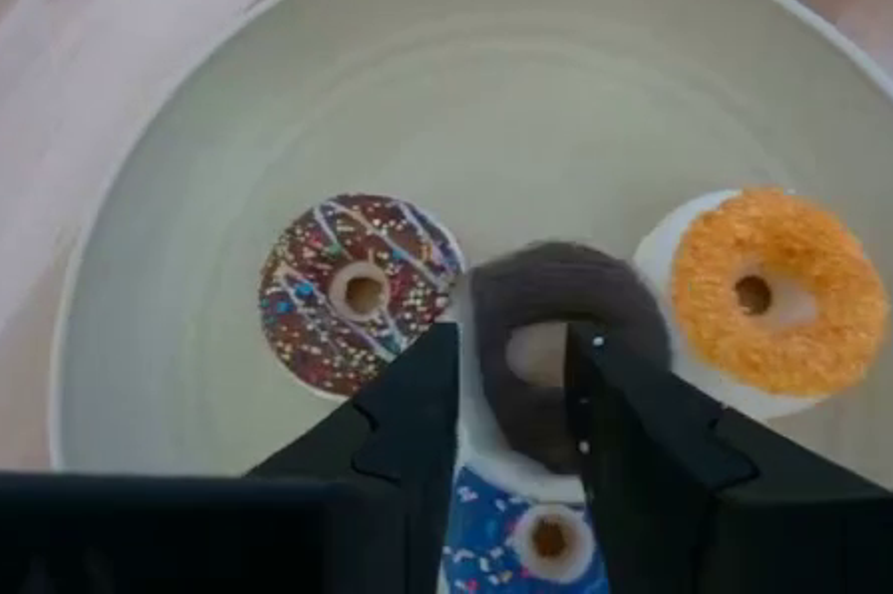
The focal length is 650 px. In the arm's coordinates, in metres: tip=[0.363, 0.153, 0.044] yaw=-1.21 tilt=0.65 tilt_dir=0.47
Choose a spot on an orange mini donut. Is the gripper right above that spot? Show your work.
Orange mini donut: at (776, 292)
Going straight down, the gripper lands at: (497, 356)
Gap right in the image ≈ 0.057 m
Gap up in the image ≈ 0.014 m
Image right, in the arm's axes = (cos(yaw), sin(yaw)) = (cos(-1.21), sin(-1.21)) = (0.353, -0.936)
Image up, in the arm's axes = (-sin(yaw), cos(yaw)) = (0.936, 0.353)
Move = gap right × image right + gap up × image up = 0.057 × (0.353, -0.936) + 0.014 × (0.936, 0.353) = (0.033, -0.048) m
Goal = tip + move = (0.363, 0.153) + (0.033, -0.048) = (0.396, 0.105) m
Length of the move = √(0.033² + (-0.048)²) = 0.058 m
Lined up (within 0.02 m)? 0.058 ≥ 0.02, so no
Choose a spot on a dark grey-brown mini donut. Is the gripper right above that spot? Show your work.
Dark grey-brown mini donut: at (563, 299)
Going straight down, the gripper lands at: (497, 356)
Gap right in the image ≈ 0.012 m
Gap up in the image ≈ 0.010 m
Image right, in the arm's axes = (cos(yaw), sin(yaw)) = (cos(-1.21), sin(-1.21)) = (0.353, -0.936)
Image up, in the arm's axes = (-sin(yaw), cos(yaw)) = (0.936, 0.353)
Move = gap right × image right + gap up × image up = 0.012 × (0.353, -0.936) + 0.010 × (0.936, 0.353) = (0.014, -0.008) m
Goal = tip + move = (0.363, 0.153) + (0.014, -0.008) = (0.377, 0.145) m
Length of the move = √(0.014² + (-0.008)²) = 0.016 m
Lined up (within 0.02 m)? 0.016 < 0.02, so yes
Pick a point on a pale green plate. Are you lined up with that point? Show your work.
Pale green plate: at (194, 136)
Going straight down, the gripper lands at: (497, 356)
Gap right in the image ≈ -0.070 m
Gap up in the image ≈ 0.055 m
Image right, in the arm's axes = (cos(yaw), sin(yaw)) = (cos(-1.21), sin(-1.21)) = (0.353, -0.936)
Image up, in the arm's axes = (-sin(yaw), cos(yaw)) = (0.936, 0.353)
Move = gap right × image right + gap up × image up = -0.070 × (0.353, -0.936) + 0.055 × (0.936, 0.353) = (0.027, 0.085) m
Goal = tip + move = (0.363, 0.153) + (0.027, 0.085) = (0.390, 0.238) m
Length of the move = √(0.027² + 0.085²) = 0.089 m
Lined up (within 0.02 m)? 0.089 ≥ 0.02, so no
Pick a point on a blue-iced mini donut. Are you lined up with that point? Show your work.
Blue-iced mini donut: at (531, 531)
Going straight down, the gripper lands at: (497, 356)
Gap right in the image ≈ 0.006 m
Gap up in the image ≈ -0.030 m
Image right, in the arm's axes = (cos(yaw), sin(yaw)) = (cos(-1.21), sin(-1.21)) = (0.353, -0.936)
Image up, in the arm's axes = (-sin(yaw), cos(yaw)) = (0.936, 0.353)
Move = gap right × image right + gap up × image up = 0.006 × (0.353, -0.936) + (-0.030) × (0.936, 0.353) = (-0.026, -0.016) m
Goal = tip + move = (0.363, 0.153) + (-0.026, -0.016) = (0.337, 0.137) m
Length of the move = √((-0.026)² + (-0.016)²) = 0.031 m
Lined up (within 0.02 m)? 0.031 ≥ 0.02, so no
